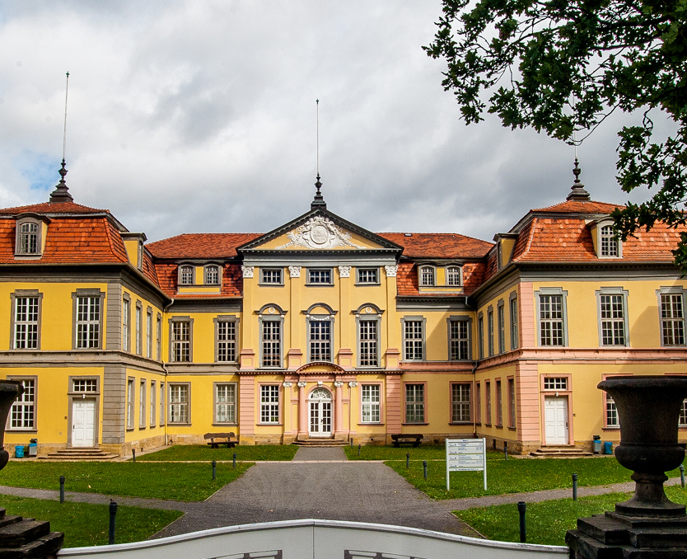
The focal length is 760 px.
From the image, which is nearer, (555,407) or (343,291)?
(555,407)

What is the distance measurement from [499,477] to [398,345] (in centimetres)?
1854

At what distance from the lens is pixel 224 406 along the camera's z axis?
129 ft

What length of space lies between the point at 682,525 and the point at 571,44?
540 cm

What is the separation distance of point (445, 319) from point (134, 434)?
17.3 m

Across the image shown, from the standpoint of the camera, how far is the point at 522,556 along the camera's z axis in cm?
479

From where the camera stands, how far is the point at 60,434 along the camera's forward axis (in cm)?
2990

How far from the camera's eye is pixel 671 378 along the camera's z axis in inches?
185

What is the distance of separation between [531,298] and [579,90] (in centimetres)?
2389

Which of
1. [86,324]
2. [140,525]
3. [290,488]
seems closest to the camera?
[140,525]

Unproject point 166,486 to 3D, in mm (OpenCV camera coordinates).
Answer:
(-4479, 5234, 18956)

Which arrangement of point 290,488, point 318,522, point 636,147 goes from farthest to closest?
point 290,488, point 636,147, point 318,522

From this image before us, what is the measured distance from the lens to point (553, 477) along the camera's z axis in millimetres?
21375

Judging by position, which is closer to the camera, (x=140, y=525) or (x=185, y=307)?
(x=140, y=525)

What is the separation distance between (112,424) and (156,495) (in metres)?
14.0

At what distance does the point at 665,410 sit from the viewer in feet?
15.2

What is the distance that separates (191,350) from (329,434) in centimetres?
850

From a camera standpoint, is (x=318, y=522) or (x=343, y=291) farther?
(x=343, y=291)

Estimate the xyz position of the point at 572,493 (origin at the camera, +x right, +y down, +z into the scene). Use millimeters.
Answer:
(5165, 4855, 17544)

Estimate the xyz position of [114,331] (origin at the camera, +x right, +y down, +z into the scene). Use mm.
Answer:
(-9309, 2092, 30353)

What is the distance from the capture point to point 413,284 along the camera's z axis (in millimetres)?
41053

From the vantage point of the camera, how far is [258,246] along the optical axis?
39.4 meters

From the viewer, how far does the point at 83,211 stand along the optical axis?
3232cm
